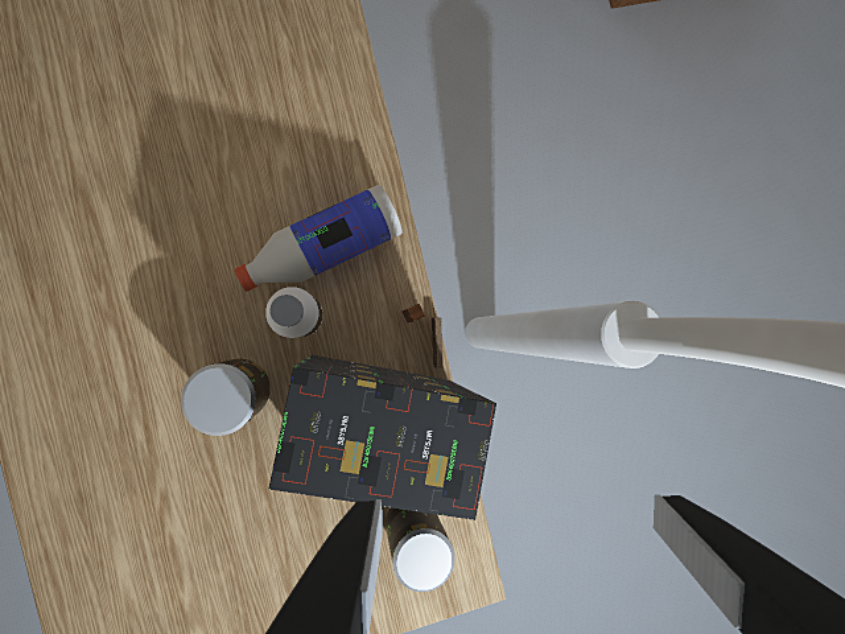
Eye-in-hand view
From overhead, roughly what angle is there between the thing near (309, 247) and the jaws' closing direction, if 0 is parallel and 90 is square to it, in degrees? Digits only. 26
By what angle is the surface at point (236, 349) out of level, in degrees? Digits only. 0
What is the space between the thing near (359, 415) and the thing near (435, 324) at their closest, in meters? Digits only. 0.013
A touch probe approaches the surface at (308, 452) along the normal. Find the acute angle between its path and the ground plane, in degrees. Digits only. 90
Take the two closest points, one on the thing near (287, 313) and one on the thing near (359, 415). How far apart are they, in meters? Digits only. 0.024
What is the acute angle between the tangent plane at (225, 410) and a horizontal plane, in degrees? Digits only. 0
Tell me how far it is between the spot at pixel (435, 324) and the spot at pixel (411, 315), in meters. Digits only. 0.052
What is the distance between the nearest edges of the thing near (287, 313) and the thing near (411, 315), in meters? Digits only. 0.099
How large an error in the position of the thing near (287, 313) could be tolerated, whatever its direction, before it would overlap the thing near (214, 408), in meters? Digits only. 0.053
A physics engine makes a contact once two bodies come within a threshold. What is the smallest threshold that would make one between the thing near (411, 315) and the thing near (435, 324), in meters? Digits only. 0.017
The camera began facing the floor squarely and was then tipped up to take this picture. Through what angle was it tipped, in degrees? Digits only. 8
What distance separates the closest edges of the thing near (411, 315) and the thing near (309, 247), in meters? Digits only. 0.085
